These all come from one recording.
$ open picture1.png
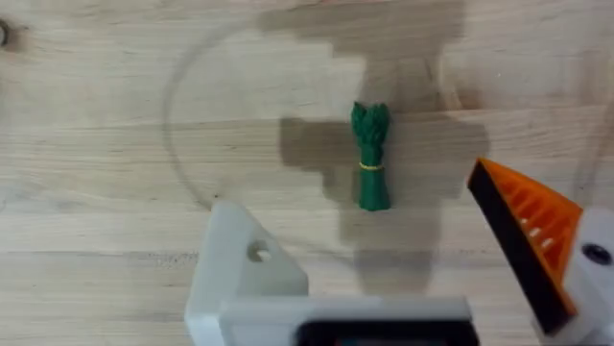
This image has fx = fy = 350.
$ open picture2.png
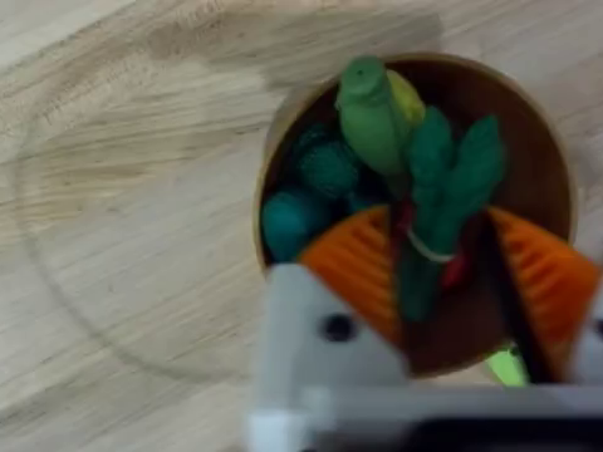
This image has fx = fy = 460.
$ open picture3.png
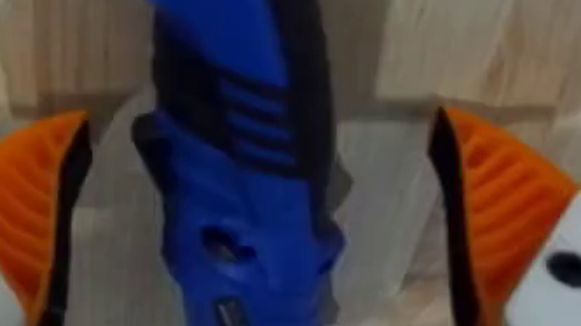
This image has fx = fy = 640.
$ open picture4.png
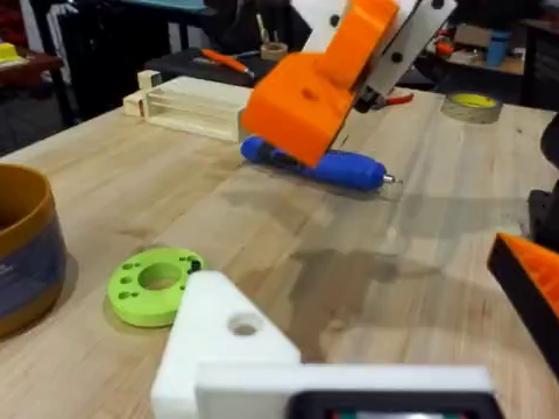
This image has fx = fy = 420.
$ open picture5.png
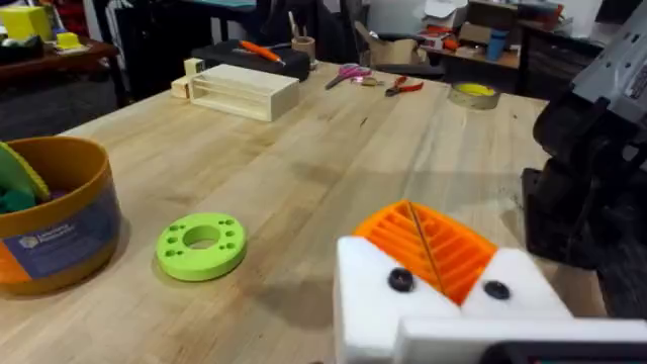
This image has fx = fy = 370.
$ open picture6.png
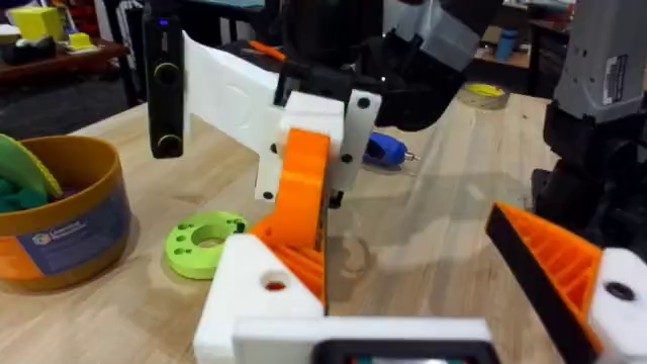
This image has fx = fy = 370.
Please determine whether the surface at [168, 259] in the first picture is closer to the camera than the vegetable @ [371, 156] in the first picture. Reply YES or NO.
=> NO
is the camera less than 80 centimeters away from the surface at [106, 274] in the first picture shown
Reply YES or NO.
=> YES
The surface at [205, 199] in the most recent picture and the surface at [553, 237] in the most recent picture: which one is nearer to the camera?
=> surface at [553, 237] in the most recent picture
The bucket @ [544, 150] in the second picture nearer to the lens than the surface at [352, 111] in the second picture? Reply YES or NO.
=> NO
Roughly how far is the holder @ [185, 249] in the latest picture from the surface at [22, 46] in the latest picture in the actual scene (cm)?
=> 127.6
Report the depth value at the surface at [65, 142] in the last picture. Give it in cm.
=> 38.6
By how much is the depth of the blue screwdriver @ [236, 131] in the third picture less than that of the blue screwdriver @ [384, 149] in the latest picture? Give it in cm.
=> 36.9
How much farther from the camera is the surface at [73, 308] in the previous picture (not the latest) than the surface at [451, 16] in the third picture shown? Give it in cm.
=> 13.6
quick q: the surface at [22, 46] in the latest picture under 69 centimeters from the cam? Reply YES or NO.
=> NO
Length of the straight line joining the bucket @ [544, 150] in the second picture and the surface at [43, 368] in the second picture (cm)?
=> 30.9
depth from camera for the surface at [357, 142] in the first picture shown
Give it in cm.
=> 31.3
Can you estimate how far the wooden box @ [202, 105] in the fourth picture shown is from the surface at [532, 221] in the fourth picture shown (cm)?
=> 50.2
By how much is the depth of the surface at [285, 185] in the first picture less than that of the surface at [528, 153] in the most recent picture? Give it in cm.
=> 28.4
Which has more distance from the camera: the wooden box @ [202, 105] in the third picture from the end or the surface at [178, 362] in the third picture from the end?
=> wooden box @ [202, 105] in the third picture from the end
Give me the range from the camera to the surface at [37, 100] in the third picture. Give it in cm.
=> 19.7
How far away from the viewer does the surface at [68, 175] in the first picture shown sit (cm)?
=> 36.1
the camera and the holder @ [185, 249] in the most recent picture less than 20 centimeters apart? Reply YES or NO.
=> NO
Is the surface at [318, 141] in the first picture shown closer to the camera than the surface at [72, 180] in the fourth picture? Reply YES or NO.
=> YES
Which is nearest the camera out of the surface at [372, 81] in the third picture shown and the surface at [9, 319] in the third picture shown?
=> surface at [9, 319] in the third picture shown
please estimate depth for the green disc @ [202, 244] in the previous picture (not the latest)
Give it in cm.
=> 39.3
